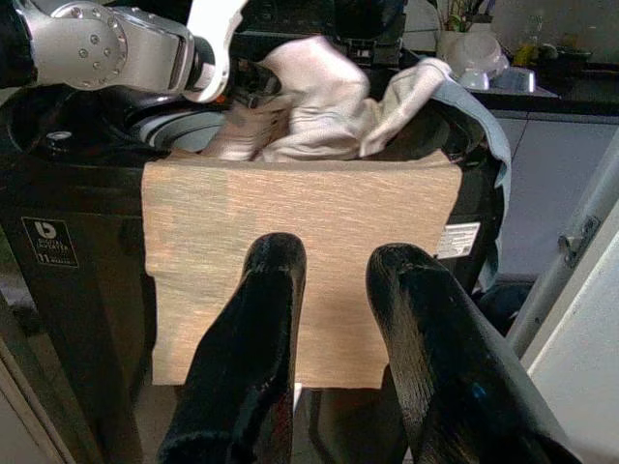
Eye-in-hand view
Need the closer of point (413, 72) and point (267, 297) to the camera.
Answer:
Point (267, 297)
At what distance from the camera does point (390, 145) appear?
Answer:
Approx. 46.2 cm
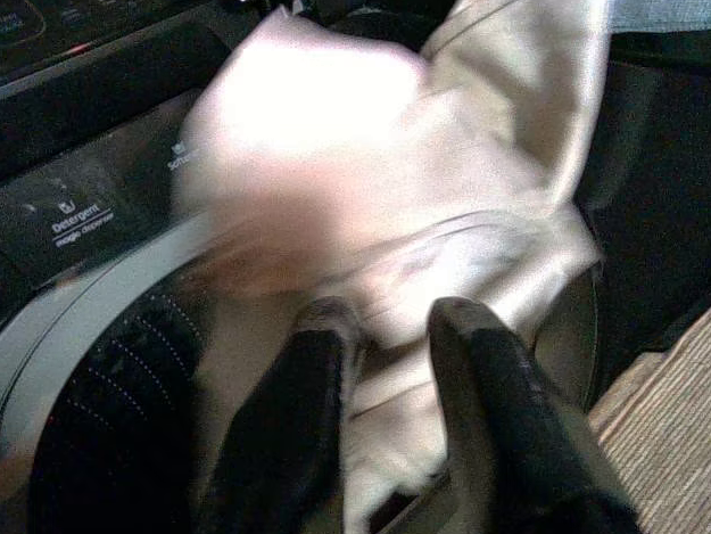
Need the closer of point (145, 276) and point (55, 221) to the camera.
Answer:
Point (55, 221)
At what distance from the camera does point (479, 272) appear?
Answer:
Approx. 14.8 cm
